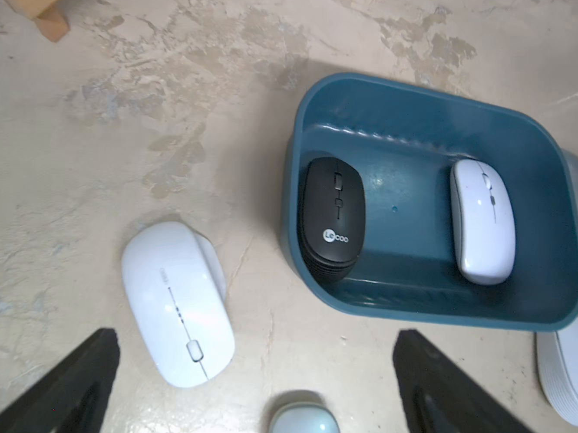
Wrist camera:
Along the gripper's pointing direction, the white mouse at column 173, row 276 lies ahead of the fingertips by 3.4 inches.
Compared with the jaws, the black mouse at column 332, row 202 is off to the right.
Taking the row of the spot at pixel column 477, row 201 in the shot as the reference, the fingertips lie below it.
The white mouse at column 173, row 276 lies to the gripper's left.
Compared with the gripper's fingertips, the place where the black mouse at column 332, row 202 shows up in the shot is higher.
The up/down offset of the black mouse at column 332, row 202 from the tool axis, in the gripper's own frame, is 1.3 inches down.
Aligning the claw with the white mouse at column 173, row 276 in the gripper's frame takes 2.3 inches left and 2.3 inches down.
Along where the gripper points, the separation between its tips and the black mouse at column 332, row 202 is 5.4 inches.
